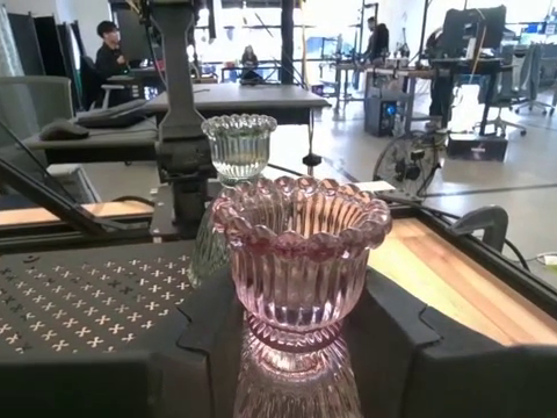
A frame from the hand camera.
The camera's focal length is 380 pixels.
dist the spot at x=8, y=243 to the spot at x=483, y=105, in mm? -> Around 5049 millimeters.
So how far away from us is the spot at x=485, y=187 in this picture, in mm? -> The spot at x=485, y=187 sits about 3261 millimeters away.
Estimate the distance that separates the spot at x=419, y=398 and the spot at x=366, y=48. Measure in mm. -> Looks like 5610 millimeters.
how far is it the spot at x=180, y=229 to the spot at x=485, y=187
Measure in mm. -> I'd say 3303 millimeters.
Which object lies further away from the lens, the spot at x=419, y=398 or the spot at x=180, y=229? -> That's the spot at x=180, y=229.
What's the depth to the spot at x=8, y=243, in mm? -> I'd say 512 millimeters.
